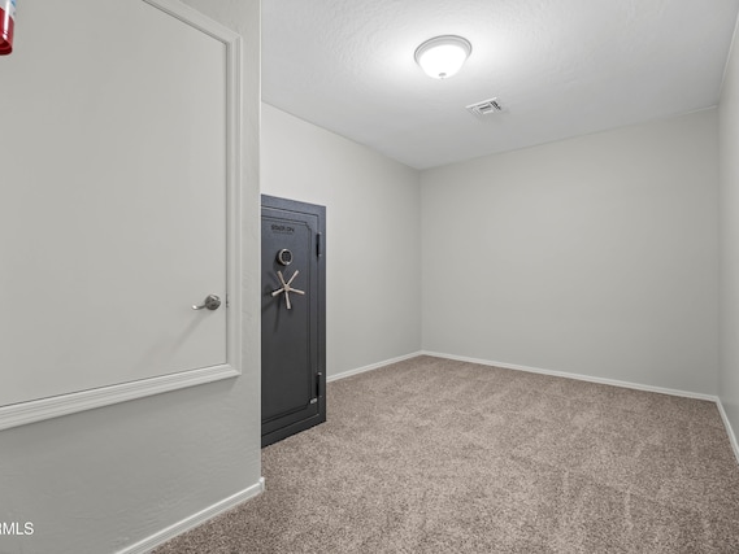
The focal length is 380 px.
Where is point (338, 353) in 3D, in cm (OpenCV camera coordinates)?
(-33, 79, 392)

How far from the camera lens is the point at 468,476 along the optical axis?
6.66ft

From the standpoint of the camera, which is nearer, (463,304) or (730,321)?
(730,321)

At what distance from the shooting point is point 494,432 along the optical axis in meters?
2.61

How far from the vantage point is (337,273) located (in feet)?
12.8

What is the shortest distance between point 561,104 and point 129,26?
315cm

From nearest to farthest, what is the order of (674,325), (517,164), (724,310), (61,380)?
(61,380) < (724,310) < (674,325) < (517,164)

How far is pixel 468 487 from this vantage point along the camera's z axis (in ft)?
6.34

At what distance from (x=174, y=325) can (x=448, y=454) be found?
1710 millimetres

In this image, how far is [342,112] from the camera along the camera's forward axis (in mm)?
3399

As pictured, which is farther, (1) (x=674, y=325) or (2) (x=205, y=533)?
(1) (x=674, y=325)

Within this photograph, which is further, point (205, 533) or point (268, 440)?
point (268, 440)

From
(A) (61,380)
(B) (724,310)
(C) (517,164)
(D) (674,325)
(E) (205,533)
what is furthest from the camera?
(C) (517,164)

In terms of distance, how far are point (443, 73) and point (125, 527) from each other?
2888mm

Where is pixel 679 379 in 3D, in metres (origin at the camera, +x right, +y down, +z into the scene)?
(2.74, 0.91, 3.46)

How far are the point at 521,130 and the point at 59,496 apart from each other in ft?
13.7

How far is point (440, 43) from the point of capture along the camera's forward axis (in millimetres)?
2348

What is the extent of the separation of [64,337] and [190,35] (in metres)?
1.28

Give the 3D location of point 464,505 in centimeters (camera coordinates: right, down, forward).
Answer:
(44, 106, 178)

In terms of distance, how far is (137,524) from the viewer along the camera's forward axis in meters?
1.40

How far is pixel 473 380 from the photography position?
3864 mm

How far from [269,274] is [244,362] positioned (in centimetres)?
78

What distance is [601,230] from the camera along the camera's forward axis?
3.83 meters
